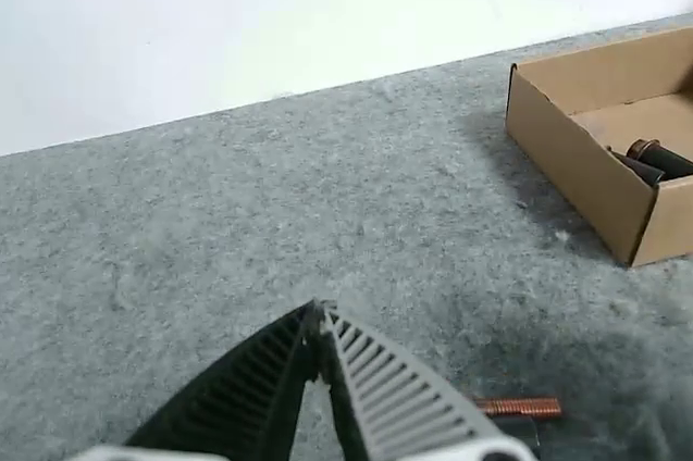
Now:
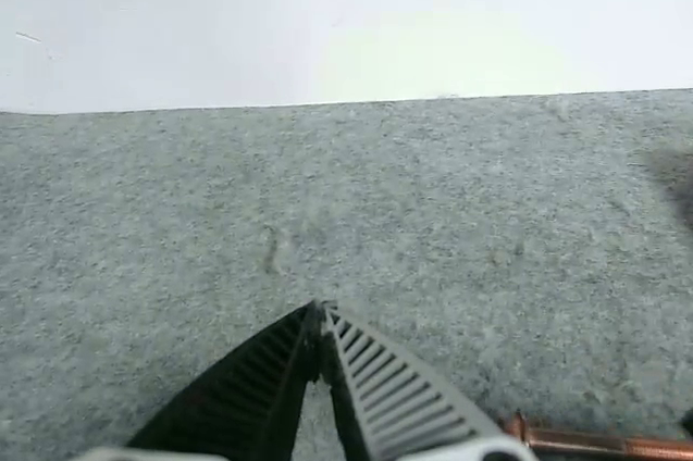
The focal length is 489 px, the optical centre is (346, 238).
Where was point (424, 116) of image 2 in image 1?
[262, 119]
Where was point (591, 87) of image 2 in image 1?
[411, 65]
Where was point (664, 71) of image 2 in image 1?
[470, 39]
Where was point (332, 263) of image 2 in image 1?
[181, 285]
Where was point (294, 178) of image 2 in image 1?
[135, 206]
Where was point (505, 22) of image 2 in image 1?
[317, 16]
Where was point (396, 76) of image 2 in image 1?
[227, 84]
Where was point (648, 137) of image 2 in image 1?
[464, 103]
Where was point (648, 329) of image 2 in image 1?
[477, 277]
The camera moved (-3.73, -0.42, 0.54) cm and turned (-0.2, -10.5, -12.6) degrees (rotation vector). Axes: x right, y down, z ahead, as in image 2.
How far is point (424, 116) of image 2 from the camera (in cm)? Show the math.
Match in image 1: (262, 119)
Lens distortion: small
Corrected for the turn = (262, 119) rotated by (0.2, 10.5, 12.6) degrees = (379, 113)
Disparity in x = 379 - 424 = -45 px
Pixels from centre = 379 - 346 = 33 px
Depth = (focal length * move right - pixels from centre * move ahead) / disparity = (489 * (-3.73) - 33 * 0.54) / (-45) = (-1823.97 - 17.82) / (-45) = -1841.79 / (-45) = 40.9 cm
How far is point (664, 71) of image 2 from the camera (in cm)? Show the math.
Match in image 1: (470, 39)
Lens distortion: small
Corrected for the turn = (470, 39) rotated by (0.2, 10.5, 12.6) degrees = (616, 66)
Disparity in x = 616 - 664 = -48 px
Pixels from centre = 616 - 346 = 270 px
Depth = (focal length * move right - pixels from centre * move ahead) / disparity = (489 * (-3.73) - 270 * 0.54) / (-48) = (-1823.97 - 145.8) / (-48) = -1969.77 / (-48) = 41.0 cm
